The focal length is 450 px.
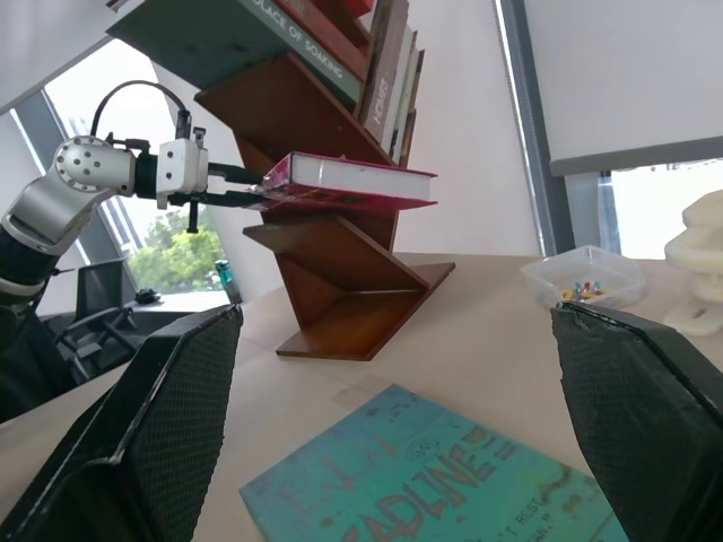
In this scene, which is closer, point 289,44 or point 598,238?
point 289,44

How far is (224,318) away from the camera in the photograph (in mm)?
93

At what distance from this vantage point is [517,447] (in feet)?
1.036

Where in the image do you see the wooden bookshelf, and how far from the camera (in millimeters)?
(339, 282), 738 millimeters

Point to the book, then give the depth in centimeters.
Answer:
[358, 180], 43.9 centimeters

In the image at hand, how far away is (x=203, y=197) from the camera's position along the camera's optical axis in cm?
46.7

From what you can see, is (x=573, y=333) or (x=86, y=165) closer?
(x=573, y=333)

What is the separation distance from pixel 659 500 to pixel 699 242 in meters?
0.421

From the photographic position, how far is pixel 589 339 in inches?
3.35

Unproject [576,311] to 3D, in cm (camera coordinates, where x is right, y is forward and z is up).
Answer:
(4.6, 9.1, -0.8)

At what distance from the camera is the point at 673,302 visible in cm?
47.1

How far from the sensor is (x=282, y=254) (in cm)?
66.3

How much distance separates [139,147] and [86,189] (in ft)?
0.219

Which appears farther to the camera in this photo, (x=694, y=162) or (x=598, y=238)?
(x=598, y=238)

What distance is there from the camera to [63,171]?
0.416 m

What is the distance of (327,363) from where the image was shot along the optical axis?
0.576 meters

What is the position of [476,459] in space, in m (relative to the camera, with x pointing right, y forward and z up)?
(0.087, 0.317, -0.135)

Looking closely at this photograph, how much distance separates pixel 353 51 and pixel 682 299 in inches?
18.20

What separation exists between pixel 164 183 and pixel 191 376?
1.357ft
